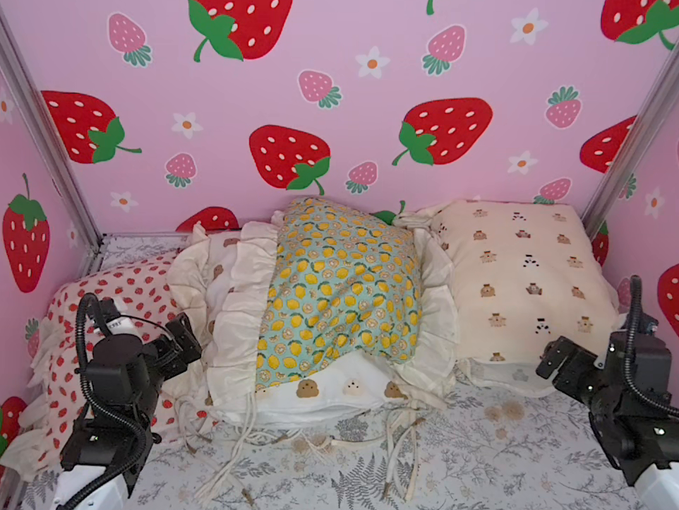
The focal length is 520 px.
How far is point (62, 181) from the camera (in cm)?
110.8
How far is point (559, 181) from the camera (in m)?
1.179
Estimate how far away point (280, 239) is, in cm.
103.2
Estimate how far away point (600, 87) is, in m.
0.993
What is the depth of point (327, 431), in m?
0.935
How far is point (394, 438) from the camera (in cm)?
91.9
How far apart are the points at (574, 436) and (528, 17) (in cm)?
74.3
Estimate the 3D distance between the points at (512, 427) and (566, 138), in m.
0.610
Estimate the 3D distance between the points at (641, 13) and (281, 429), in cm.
95.4
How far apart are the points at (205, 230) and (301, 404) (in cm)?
47.3
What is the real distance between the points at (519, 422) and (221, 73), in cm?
84.5
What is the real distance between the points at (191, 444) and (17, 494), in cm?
30.5
